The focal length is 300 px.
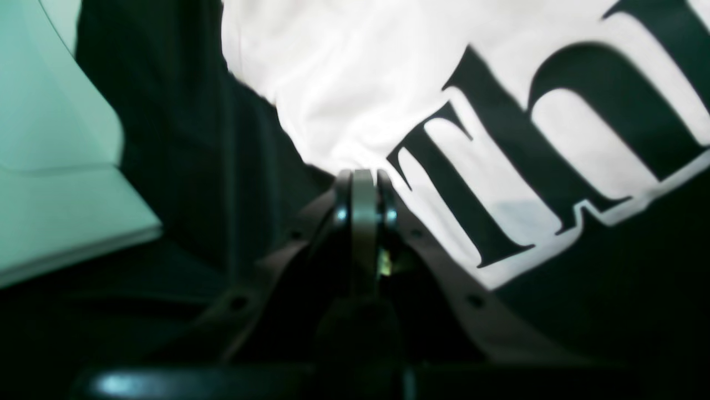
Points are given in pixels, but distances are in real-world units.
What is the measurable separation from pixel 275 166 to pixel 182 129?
0.11 m

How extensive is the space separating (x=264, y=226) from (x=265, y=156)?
0.06 meters

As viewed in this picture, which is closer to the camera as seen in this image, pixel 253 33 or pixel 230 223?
pixel 253 33

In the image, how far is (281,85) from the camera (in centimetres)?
18.9

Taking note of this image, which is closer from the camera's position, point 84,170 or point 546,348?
point 546,348

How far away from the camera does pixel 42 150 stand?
0.988 feet

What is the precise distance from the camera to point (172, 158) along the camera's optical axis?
0.28 m

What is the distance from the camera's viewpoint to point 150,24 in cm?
24.5

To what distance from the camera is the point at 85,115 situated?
1.102 ft

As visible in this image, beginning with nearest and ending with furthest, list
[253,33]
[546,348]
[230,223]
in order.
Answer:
[546,348], [253,33], [230,223]

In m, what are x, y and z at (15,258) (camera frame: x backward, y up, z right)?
(-0.240, -0.045, -0.283)

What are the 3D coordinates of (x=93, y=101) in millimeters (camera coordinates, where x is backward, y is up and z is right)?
(-333, 113, -300)

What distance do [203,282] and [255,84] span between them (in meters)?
0.22

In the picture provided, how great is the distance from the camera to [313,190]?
204mm

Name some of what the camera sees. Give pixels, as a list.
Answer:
- T-shirt [344,78]

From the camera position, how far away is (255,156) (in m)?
0.23

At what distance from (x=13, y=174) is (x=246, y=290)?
369mm

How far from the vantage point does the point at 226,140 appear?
0.774 feet
